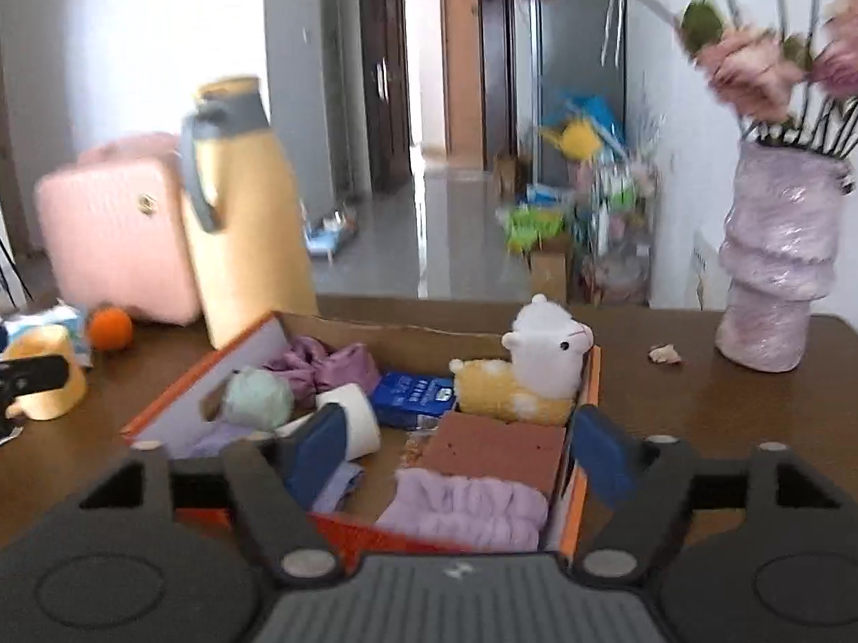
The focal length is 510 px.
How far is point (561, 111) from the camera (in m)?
2.83
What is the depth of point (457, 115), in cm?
481.5
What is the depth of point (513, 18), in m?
4.12
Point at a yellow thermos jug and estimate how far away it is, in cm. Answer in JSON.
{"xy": [244, 226], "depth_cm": 49.8}
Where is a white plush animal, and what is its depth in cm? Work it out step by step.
Location: (546, 344)
Opposite edges: (500, 419), (540, 294)
Size in pixels = sqrt((540 - 500)**2 + (419 - 294)**2) = 131 px
True size ~ 10.6 cm
Depth = focal length * true size / size in pixels = 510 * 10.6 / 131 = 41.3 cm
